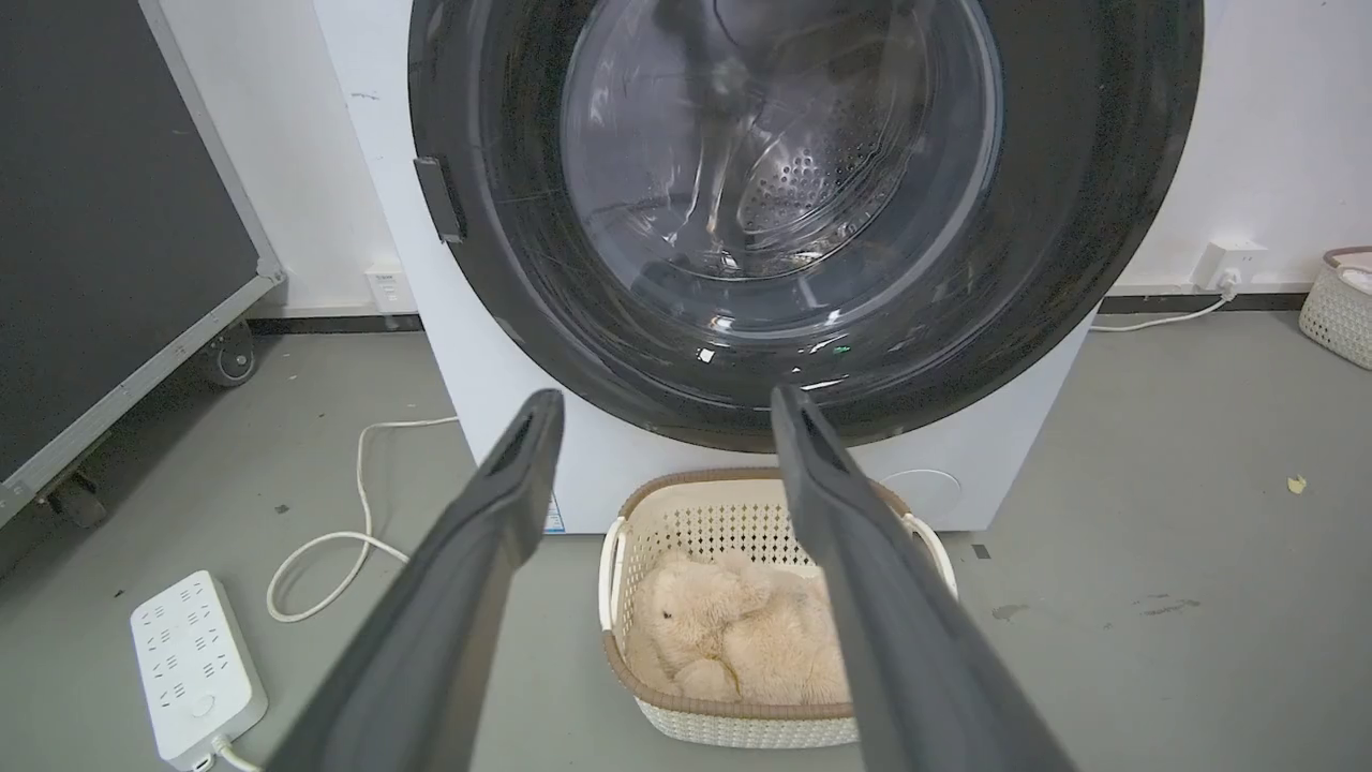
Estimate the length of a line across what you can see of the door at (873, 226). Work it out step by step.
Physical size ≈ 48.2 cm
Edges: (435, 226), (1149, 226)
Size in the image = 1149 - 435 = 714 px
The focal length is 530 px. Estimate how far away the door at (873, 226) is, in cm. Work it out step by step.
Depth = focal length × physical size / size in the image = 530 × 48.2 / 714 = 35.8 cm
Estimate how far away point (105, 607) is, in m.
0.645
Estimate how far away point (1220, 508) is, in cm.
67.0
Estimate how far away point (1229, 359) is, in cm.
91.1
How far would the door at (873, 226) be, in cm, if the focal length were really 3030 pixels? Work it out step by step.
Depth = focal length × physical size / size in the image = 3030 × 48.2 / 714 = 204.5 cm
